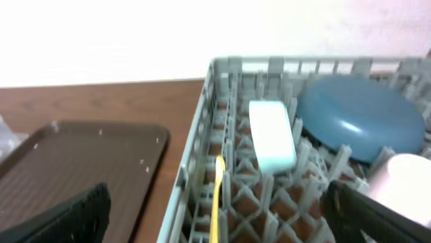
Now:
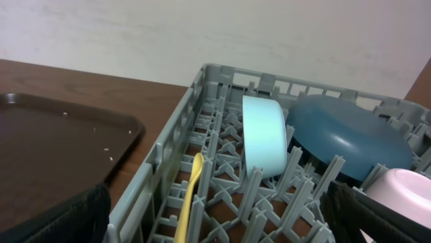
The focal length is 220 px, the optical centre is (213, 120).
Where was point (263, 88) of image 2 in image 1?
[273, 71]
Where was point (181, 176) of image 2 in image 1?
[208, 176]
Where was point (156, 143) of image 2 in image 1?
[181, 165]
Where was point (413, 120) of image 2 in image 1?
out of view
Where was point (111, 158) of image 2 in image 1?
[147, 170]
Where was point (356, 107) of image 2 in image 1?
[368, 82]
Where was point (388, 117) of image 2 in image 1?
[409, 78]
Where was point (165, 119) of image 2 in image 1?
[185, 119]
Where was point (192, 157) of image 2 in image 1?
[214, 158]
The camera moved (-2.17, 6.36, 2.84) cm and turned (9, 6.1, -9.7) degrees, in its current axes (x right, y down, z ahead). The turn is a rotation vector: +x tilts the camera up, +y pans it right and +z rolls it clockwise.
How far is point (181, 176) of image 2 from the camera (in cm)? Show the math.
In image 1: (208, 176)
Lens distortion: small
Corrected for the turn = (208, 176) rotated by (-9, -6.1, 9.7) degrees = (170, 212)
Parallax in y = 212 − 176 = 36 px
Pixels from centre = 212 − 120 = 92 px
Depth = (focal length × move down − pixels from centre × move ahead) / parallax = (220 × 6.36 − 92 × 2.84) / 36 = (1399.2 − 261.28) / 36 = 1137.92 / 36 = 31.6 cm
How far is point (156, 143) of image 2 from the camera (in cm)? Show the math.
In image 1: (181, 165)
Lens distortion: small
Corrected for the turn = (181, 165) rotated by (-9, -6.1, 9.7) degrees = (144, 195)
Parallax in y = 195 − 143 = 52 px
Pixels from centre = 195 − 120 = 75 px
Depth = (focal length × move down − pixels from centre × move ahead) / parallax = (220 × 6.36 − 75 × 2.84) / 52 = (1399.2 − 213) / 52 = 1186.2 / 52 = 22.8 cm
